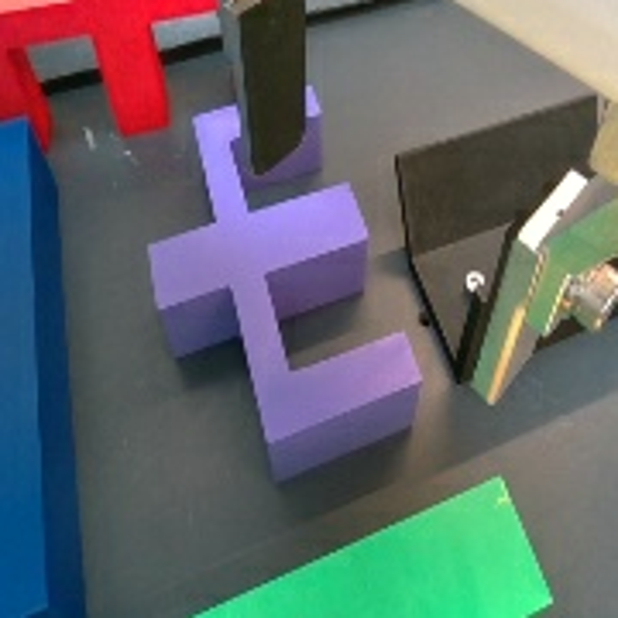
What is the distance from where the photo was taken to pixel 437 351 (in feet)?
0.860

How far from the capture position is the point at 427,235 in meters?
0.281

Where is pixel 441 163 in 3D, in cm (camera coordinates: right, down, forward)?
(6.8, -5.6, 27.5)

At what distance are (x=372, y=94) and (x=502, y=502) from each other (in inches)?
9.01

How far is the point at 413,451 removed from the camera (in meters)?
0.238

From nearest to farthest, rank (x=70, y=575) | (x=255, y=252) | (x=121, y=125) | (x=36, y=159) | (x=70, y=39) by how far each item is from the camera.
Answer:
(x=70, y=575) → (x=255, y=252) → (x=36, y=159) → (x=121, y=125) → (x=70, y=39)

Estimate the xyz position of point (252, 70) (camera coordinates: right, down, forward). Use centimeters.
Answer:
(-1.4, -4.5, 13.8)

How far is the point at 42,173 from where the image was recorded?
296mm

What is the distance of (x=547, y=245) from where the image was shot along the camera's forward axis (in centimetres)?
10.6

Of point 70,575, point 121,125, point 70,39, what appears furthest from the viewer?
point 70,39

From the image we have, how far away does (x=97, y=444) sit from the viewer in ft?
0.806

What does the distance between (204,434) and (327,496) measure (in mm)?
61

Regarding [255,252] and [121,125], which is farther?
[121,125]

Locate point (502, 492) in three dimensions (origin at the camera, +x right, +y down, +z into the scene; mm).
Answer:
(71, 50, 190)

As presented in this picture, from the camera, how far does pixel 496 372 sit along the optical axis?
5.22 inches

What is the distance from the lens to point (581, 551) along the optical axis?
215mm

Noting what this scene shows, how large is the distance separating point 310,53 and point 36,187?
0.188 metres

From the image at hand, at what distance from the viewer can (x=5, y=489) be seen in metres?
0.198

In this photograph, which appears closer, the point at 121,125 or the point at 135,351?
the point at 135,351

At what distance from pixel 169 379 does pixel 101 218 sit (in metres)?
0.094

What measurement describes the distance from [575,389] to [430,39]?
0.217 meters

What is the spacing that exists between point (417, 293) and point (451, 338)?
0.029 meters

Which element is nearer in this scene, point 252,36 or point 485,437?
point 252,36
